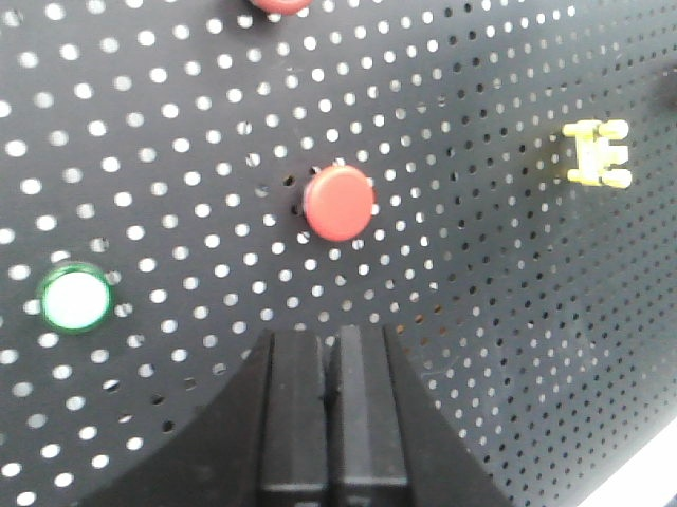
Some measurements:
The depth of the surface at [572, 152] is 0.38 m.
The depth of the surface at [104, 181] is 0.23 m.
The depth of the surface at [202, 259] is 0.26 m.
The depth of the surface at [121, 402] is 0.25 m.
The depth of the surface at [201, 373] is 0.26 m.
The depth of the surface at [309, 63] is 0.27 m.
